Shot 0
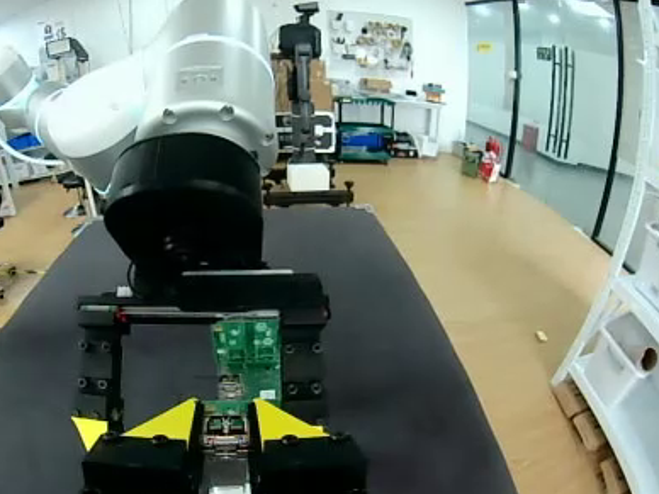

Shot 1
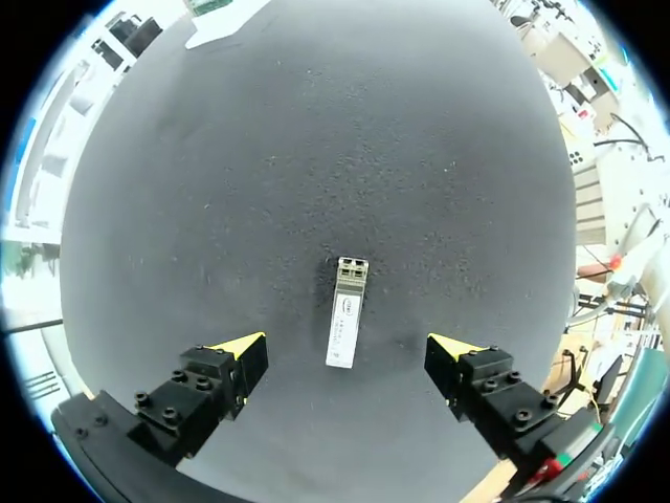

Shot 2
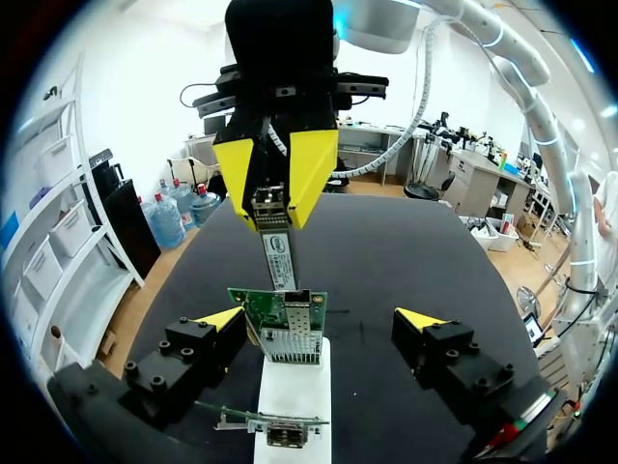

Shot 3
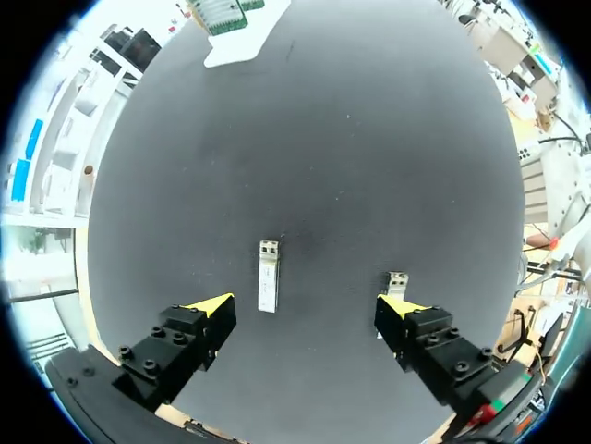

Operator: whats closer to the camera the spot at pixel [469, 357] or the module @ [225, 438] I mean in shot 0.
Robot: the module @ [225, 438]
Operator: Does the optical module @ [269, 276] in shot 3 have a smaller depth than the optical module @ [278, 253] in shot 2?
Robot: no
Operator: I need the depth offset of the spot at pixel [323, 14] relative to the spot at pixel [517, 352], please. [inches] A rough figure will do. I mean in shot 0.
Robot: 77 inches
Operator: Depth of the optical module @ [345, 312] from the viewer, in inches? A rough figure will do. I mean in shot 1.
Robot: 4 inches
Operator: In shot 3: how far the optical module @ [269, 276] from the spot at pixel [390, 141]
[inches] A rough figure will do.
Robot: 6 inches
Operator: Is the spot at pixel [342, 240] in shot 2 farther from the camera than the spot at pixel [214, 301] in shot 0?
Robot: yes
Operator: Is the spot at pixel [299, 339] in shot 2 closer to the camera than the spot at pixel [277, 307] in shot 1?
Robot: no
